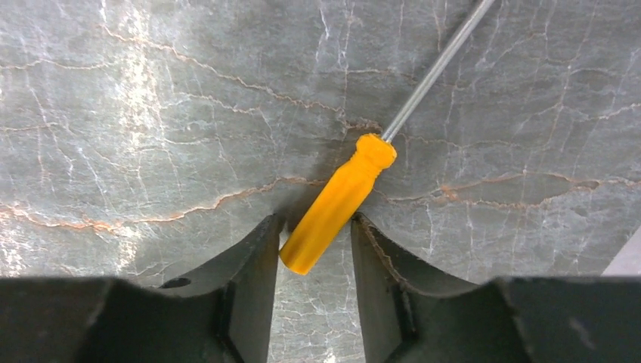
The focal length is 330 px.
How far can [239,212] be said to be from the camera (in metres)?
0.15

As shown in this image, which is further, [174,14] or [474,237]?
[474,237]

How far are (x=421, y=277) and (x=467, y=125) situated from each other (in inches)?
3.34

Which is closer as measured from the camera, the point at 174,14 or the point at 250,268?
the point at 250,268

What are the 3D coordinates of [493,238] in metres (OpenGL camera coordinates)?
(0.086, -0.028, -0.160)

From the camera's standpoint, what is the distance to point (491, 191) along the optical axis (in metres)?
0.15

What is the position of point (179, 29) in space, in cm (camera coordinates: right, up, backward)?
(-5.1, 5.6, -11.9)

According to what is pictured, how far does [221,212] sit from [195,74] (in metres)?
0.06

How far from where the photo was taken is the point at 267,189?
0.15 meters

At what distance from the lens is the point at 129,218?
5.93 inches

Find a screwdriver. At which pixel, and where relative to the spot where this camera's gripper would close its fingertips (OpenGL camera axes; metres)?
[340, 197], offset (0.010, 0.011, 0.016)

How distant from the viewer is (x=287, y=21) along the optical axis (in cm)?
11.8

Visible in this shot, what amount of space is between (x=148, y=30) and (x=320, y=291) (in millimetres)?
140

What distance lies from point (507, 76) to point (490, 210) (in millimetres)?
61

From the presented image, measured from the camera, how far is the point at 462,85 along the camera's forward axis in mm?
129

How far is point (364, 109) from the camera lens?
132 millimetres

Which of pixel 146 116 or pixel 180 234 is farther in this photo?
pixel 180 234

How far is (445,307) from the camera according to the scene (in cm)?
4.4
